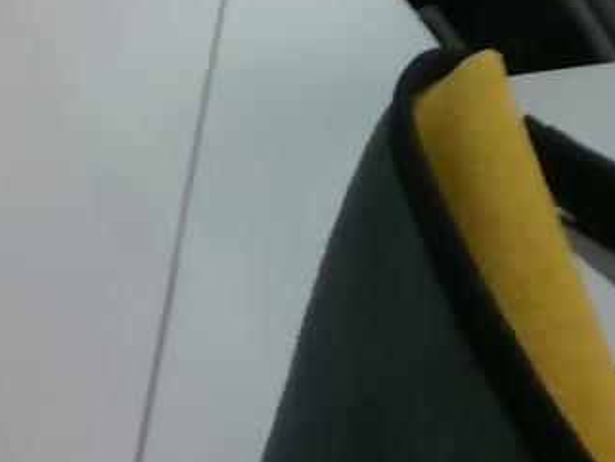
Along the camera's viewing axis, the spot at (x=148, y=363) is 66.0 cm out.
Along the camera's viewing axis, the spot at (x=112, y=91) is 68.0 cm out.
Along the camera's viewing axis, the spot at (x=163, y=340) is 67.4 cm out.
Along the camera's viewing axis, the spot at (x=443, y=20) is 268.6 cm out.
